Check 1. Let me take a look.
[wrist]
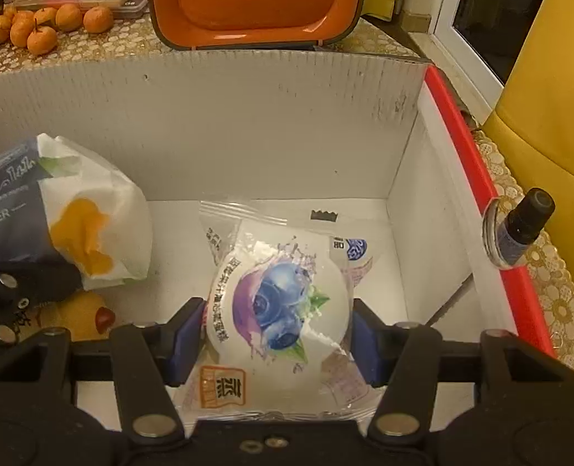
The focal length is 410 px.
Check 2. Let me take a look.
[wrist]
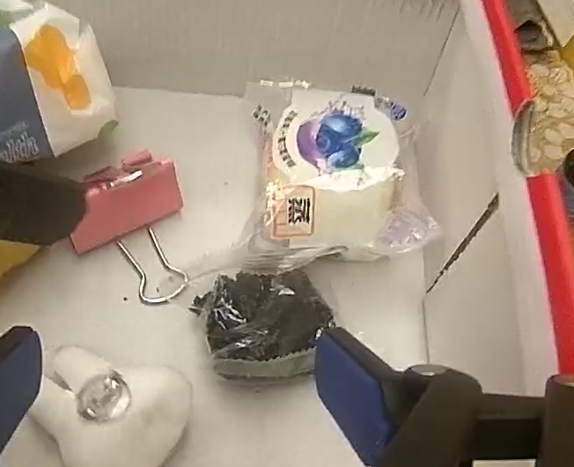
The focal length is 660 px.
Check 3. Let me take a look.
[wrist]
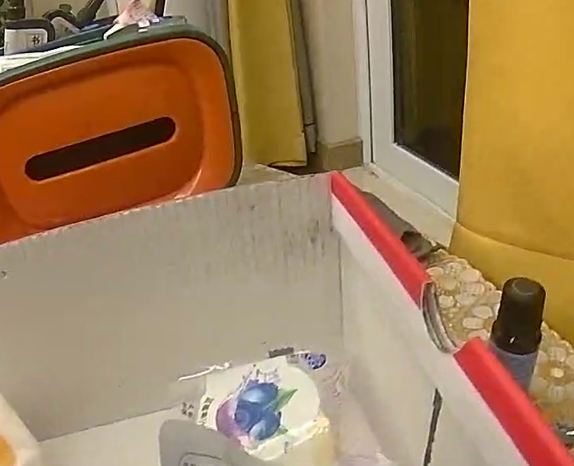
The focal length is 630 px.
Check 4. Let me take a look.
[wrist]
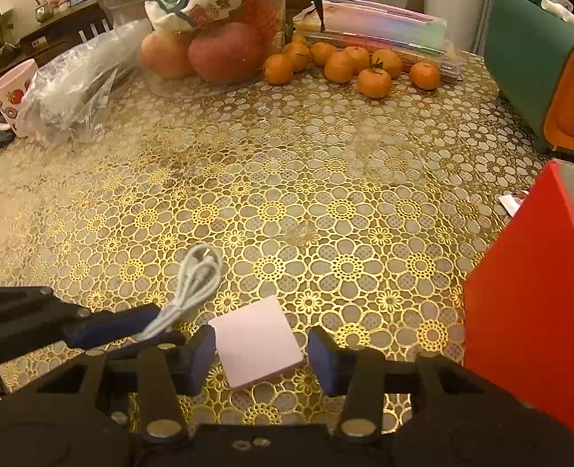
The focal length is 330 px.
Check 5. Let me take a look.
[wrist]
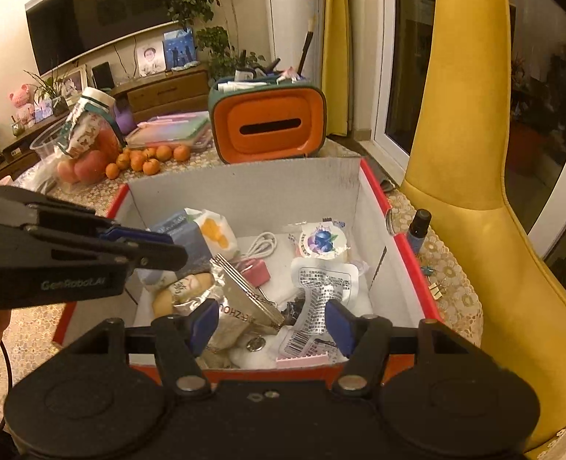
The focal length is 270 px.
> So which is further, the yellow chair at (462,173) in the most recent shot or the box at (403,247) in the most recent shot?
the yellow chair
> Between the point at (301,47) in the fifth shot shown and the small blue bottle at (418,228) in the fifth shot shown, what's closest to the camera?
the small blue bottle at (418,228) in the fifth shot shown
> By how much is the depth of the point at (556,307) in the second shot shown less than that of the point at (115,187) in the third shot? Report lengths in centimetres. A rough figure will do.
24 centimetres
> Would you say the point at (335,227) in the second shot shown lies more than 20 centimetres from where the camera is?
yes
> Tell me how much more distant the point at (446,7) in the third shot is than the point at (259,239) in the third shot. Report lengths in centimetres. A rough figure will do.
129 centimetres
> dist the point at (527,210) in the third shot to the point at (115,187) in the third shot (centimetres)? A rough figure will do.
27 centimetres
